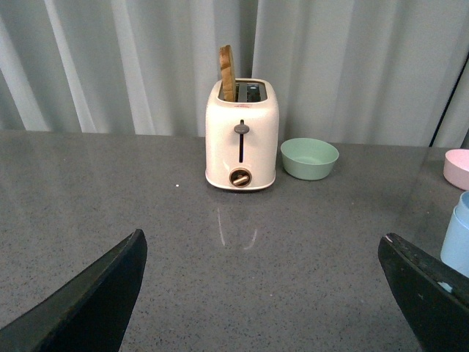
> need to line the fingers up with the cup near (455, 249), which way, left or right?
Right, no doubt.
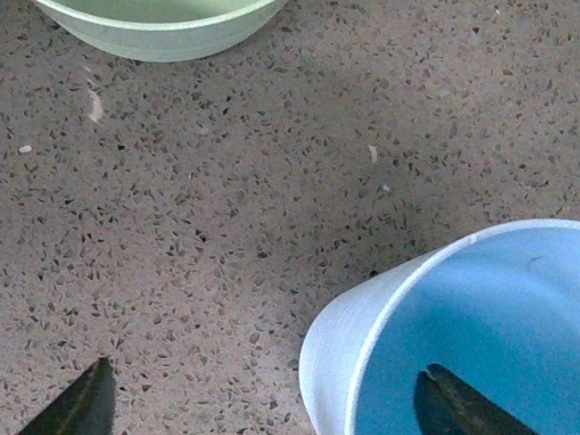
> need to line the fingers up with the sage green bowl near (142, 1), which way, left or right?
Left, no doubt.
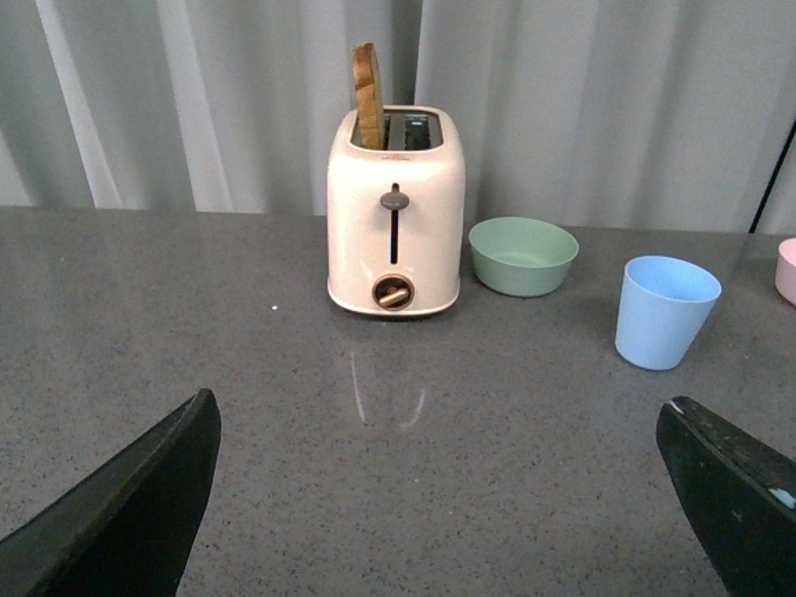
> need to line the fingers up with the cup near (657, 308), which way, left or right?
Right, no doubt.
